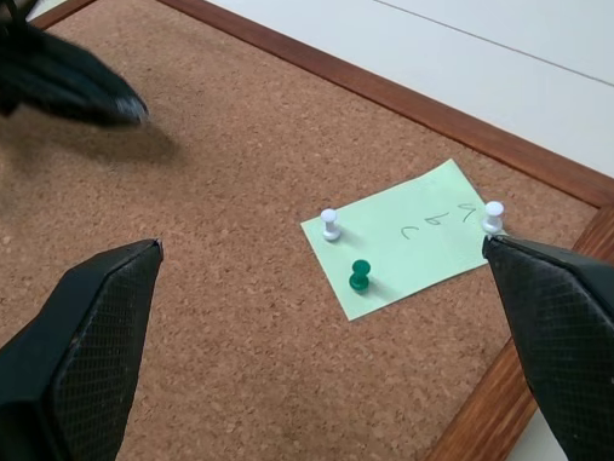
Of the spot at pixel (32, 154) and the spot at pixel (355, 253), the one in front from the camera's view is the spot at pixel (355, 253).
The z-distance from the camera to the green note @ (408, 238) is 20.4 cm.
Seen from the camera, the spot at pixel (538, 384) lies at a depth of 8.8 cm.
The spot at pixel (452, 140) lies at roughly 23.4 cm from the camera.
